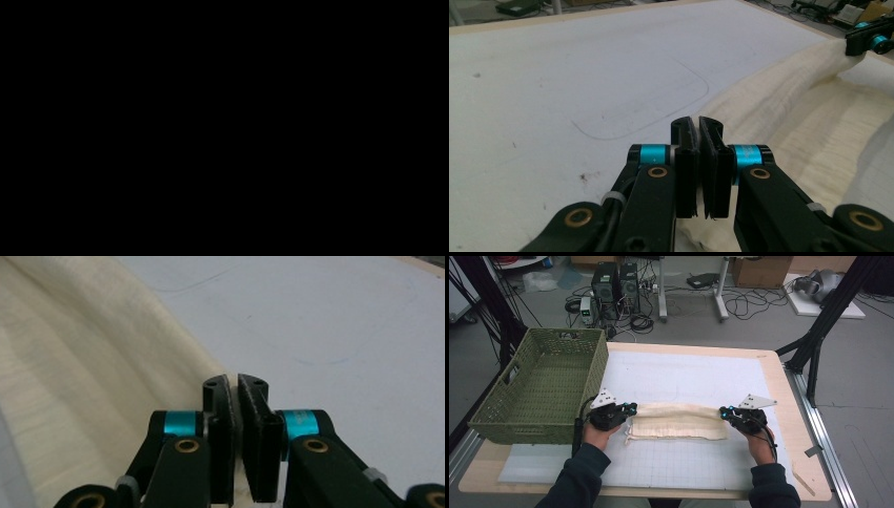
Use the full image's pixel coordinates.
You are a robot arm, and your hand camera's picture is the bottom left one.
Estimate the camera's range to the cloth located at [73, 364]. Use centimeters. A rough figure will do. 17
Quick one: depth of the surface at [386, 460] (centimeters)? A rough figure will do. 15
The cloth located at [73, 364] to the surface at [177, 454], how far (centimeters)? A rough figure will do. 14
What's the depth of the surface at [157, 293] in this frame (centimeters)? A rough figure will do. 24
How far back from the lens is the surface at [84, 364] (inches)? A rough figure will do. 7
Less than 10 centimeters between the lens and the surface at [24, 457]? No.
